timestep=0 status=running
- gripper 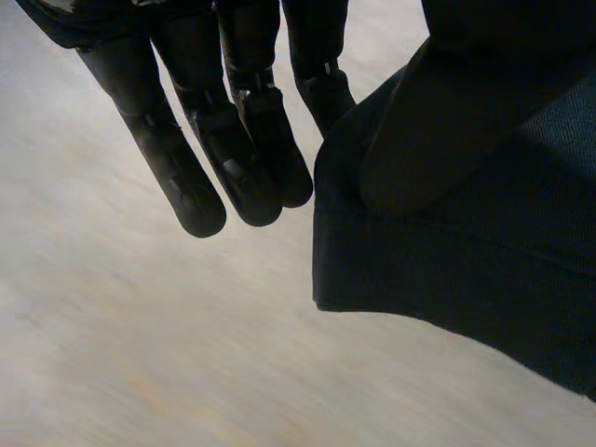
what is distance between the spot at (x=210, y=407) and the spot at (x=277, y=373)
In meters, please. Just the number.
0.096

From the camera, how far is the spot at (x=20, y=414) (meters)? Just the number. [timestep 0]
0.495

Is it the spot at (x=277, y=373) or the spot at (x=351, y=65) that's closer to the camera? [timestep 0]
spot at (x=277, y=373)

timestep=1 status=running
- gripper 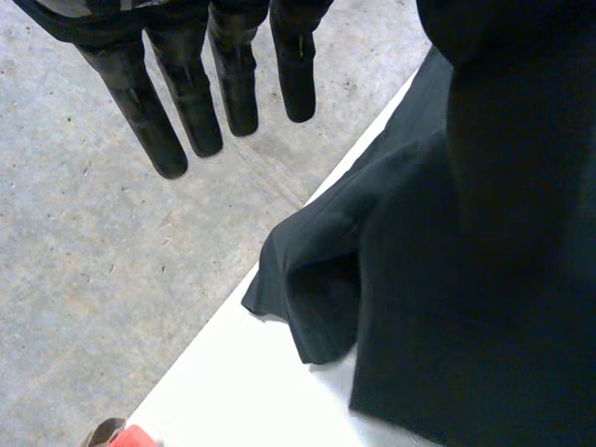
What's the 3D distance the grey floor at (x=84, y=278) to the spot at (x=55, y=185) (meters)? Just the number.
0.125

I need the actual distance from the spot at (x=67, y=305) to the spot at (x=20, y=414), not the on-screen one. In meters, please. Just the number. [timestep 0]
0.152

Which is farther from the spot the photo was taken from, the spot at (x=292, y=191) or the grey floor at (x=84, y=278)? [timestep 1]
spot at (x=292, y=191)

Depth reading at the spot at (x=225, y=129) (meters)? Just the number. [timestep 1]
0.546

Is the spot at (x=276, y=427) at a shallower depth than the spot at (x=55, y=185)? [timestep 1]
yep

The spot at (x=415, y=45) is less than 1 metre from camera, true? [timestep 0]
yep

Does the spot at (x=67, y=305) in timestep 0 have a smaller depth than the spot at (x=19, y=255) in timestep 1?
nope

